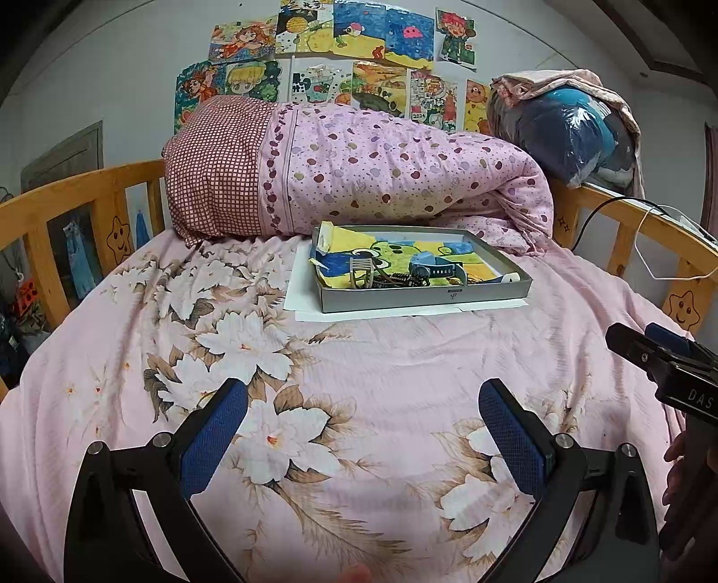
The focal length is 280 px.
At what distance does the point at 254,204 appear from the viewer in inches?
19.62

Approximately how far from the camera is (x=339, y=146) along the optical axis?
20.06 inches

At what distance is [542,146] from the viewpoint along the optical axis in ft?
1.717

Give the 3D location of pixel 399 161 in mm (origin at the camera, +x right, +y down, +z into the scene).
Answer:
(77, -280, 495)

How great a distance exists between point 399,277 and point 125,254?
1.846 ft

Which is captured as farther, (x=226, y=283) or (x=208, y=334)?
(x=226, y=283)

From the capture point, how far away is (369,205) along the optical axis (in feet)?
1.732

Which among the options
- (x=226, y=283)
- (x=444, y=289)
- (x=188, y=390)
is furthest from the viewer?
(x=226, y=283)

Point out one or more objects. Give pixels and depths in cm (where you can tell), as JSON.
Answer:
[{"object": "blue watch", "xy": [433, 268], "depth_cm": 39.7}, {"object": "rolled pink dotted quilt", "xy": [395, 180], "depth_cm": 49.8}, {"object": "checked pillow", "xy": [216, 180], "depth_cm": 46.1}, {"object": "flowered pink bedsheet", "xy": [386, 359], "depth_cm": 28.0}, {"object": "shallow grey tray", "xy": [426, 301], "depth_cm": 37.2}, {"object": "metal-link bracelet", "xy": [361, 269]}]

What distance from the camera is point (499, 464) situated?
17.0cm

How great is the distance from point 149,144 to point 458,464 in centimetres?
151.4

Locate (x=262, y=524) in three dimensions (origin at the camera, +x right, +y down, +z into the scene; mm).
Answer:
(-61, 139, 123)

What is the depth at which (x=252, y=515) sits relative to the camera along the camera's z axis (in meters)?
0.127

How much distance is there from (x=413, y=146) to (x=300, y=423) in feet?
1.793

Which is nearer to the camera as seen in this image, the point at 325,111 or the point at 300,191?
the point at 300,191

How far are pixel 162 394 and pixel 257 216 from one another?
1.387 feet

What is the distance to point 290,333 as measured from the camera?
1.016 feet

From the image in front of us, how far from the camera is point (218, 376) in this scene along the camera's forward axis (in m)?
0.236
